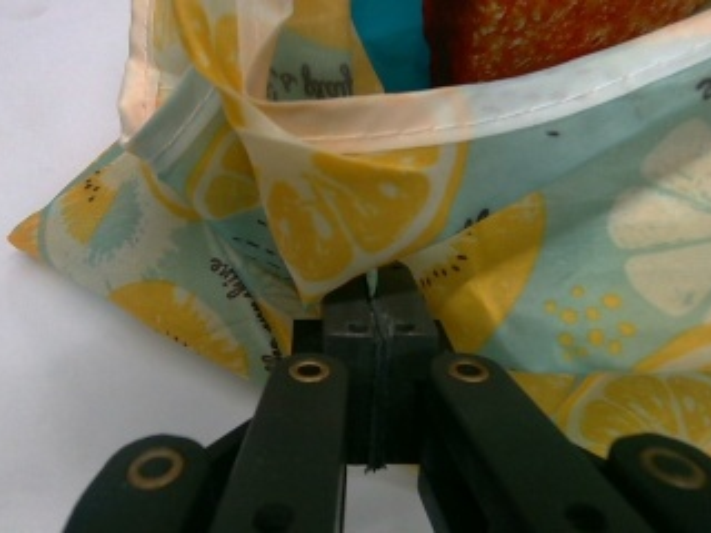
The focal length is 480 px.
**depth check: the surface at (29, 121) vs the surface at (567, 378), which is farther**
the surface at (29, 121)

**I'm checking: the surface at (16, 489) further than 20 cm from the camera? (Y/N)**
N

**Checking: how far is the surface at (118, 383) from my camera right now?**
approx. 12.2 cm

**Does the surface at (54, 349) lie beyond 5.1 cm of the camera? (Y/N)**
Y

